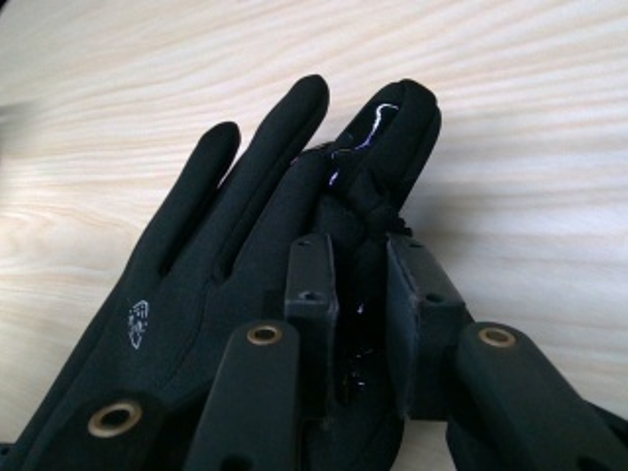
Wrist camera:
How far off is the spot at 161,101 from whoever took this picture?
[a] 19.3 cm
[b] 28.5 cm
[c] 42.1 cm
[b] 28.5 cm
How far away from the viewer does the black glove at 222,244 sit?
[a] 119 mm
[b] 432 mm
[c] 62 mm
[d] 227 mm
[a] 119 mm
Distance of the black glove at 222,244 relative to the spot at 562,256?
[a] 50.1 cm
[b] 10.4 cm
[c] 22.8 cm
[b] 10.4 cm
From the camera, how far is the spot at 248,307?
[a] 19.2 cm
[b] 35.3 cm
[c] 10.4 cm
[c] 10.4 cm
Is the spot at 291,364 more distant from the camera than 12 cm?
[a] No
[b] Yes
[a] No
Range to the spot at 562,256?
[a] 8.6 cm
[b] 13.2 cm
[b] 13.2 cm
